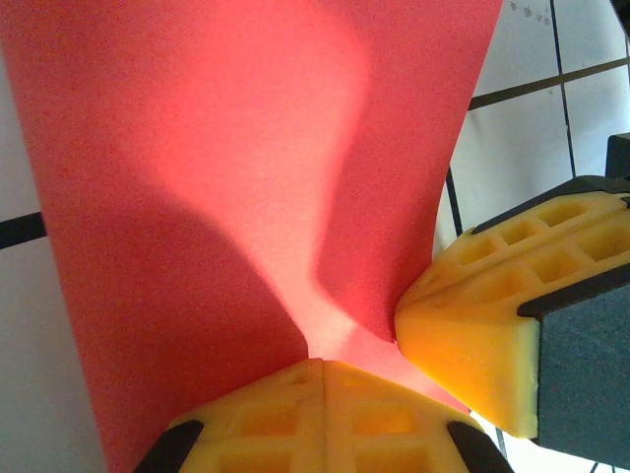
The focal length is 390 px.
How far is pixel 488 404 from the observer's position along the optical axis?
9.0cm

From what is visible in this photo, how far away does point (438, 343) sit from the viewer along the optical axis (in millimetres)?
96

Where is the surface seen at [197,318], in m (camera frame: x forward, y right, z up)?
(0.079, -0.023, -0.016)

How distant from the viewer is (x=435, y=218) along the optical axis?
0.119m

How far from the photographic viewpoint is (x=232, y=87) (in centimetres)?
8.1

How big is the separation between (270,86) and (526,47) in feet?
0.416

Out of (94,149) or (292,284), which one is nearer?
(94,149)

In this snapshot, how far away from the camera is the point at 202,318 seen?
3.12 inches

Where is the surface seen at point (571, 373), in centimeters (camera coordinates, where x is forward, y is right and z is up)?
(7.9, 5.3, -2.8)

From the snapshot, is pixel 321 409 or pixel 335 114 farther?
pixel 335 114

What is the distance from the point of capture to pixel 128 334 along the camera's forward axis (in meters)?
0.071

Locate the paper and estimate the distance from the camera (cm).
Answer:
(227, 148), 8.1 cm

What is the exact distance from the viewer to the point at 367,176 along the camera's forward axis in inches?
3.98

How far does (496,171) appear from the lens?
0.144m

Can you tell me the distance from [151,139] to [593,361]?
9.6 cm

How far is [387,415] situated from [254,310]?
0.113 ft

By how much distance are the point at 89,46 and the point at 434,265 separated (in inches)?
3.84

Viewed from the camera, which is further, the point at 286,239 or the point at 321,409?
the point at 286,239
